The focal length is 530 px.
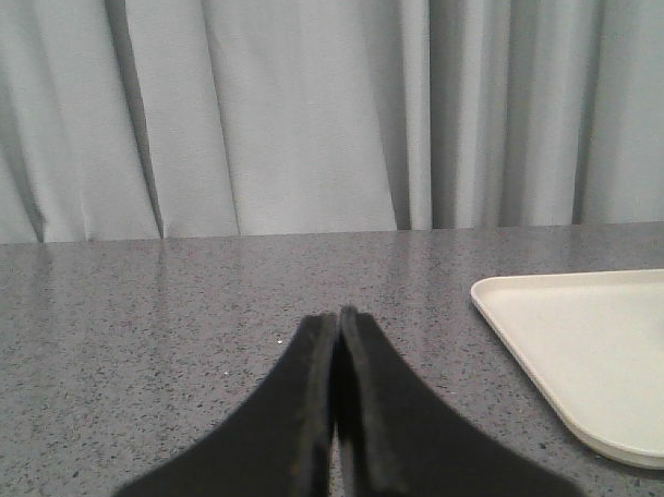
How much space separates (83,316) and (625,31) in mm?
636

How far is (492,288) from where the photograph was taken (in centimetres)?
43.9

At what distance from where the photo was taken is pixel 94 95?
0.581 m

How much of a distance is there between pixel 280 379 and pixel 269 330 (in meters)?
0.311

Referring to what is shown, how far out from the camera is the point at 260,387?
0.087m

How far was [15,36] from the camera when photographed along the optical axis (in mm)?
568

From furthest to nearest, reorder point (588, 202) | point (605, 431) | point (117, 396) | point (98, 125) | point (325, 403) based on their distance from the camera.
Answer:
point (588, 202) > point (98, 125) > point (117, 396) > point (605, 431) > point (325, 403)

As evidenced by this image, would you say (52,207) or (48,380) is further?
(52,207)

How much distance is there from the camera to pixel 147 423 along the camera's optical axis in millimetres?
295

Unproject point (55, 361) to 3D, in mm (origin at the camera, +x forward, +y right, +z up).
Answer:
(363, -184, -75)

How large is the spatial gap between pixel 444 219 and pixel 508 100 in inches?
6.35

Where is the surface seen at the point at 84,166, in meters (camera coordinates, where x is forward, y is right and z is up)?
(0.606, -0.279, 0.093)

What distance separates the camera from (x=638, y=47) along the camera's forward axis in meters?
0.602

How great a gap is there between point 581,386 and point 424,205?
35.5 centimetres

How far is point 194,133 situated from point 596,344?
17.75 inches

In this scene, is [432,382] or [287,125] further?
[287,125]

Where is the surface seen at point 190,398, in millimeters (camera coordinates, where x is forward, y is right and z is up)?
(316, -82, -86)

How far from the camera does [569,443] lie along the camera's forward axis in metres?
0.267

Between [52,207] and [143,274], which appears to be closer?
[143,274]

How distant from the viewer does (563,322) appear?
1.277 feet

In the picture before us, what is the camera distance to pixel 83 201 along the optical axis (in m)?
0.620

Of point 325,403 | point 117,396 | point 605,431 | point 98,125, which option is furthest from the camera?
point 98,125

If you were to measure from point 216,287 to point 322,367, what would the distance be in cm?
40.4
